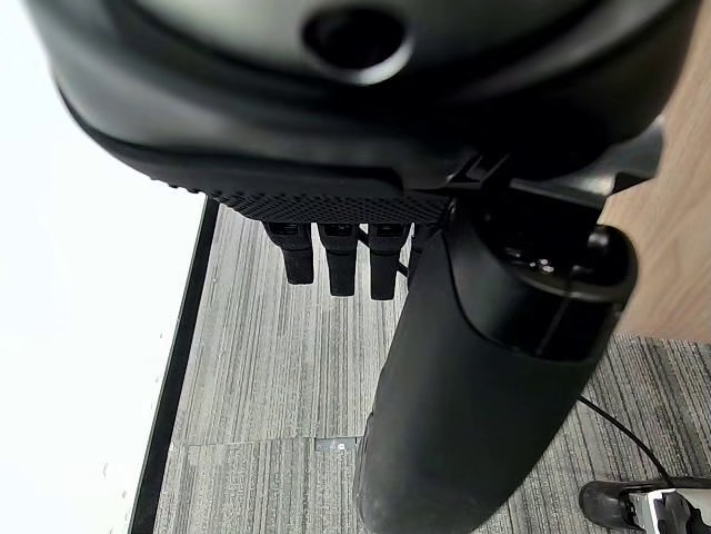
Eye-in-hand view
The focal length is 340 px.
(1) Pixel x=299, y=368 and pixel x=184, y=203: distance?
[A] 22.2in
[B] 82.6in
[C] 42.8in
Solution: A
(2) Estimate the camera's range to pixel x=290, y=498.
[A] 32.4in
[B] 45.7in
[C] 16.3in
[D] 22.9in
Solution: D
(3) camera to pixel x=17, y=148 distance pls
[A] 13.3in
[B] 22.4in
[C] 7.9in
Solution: B
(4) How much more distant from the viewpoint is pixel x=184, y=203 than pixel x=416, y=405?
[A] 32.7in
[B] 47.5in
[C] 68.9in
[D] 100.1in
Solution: A
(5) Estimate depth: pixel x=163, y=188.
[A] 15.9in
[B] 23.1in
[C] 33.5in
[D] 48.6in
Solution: C
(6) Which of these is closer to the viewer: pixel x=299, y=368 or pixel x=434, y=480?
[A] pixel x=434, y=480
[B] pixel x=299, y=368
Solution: A
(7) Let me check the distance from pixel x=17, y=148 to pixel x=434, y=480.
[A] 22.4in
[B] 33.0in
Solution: B
